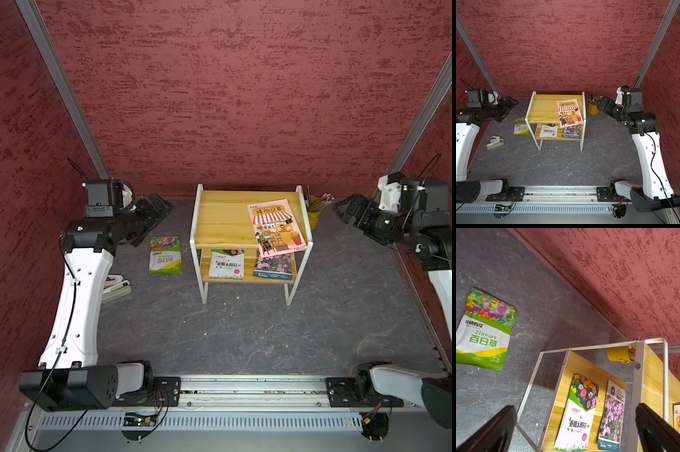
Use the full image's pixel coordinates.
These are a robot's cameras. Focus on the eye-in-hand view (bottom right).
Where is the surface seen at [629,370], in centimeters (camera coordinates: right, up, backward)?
(39.5, -18.0, -78.7)

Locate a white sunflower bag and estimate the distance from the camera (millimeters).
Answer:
[578, 414], 295 millimeters

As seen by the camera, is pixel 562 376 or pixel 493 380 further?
pixel 493 380

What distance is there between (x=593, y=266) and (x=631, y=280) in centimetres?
15.3

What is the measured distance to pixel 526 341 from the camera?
410mm

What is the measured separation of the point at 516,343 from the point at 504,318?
0.244 feet

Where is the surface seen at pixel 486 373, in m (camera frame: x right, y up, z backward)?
(-0.209, -0.082, -0.339)

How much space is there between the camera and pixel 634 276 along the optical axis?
448mm

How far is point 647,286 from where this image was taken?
462mm

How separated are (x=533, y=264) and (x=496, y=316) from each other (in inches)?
8.79

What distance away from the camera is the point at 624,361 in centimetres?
60.9

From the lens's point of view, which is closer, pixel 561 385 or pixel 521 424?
pixel 561 385

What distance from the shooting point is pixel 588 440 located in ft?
1.013

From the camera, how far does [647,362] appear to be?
0.164 meters

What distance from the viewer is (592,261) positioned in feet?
1.486

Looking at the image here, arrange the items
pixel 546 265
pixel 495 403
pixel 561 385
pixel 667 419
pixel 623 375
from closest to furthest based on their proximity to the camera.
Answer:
pixel 667 419 → pixel 561 385 → pixel 495 403 → pixel 546 265 → pixel 623 375

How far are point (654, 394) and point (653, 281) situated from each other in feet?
1.406

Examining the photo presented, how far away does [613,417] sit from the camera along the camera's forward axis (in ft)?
1.210
